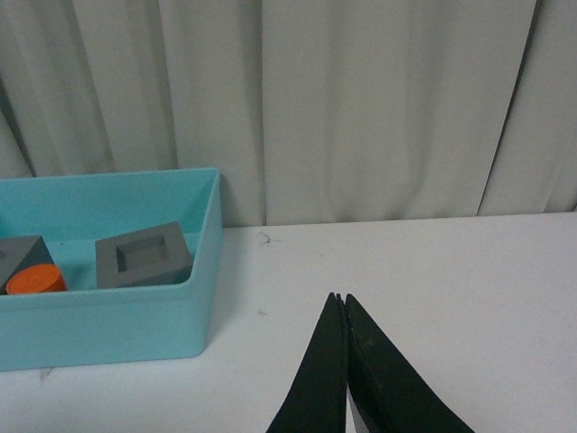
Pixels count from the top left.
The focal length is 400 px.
Tell which is farther away: the box located at x=91, y=322 or the square-recess cube located at x=142, y=253.
the square-recess cube

Checking: how far is pixel x=312, y=271 from my camera right now, in millimeters?
510mm

I'd like the distance from the camera to pixel x=354, y=400. Answer in millimeters.
85mm

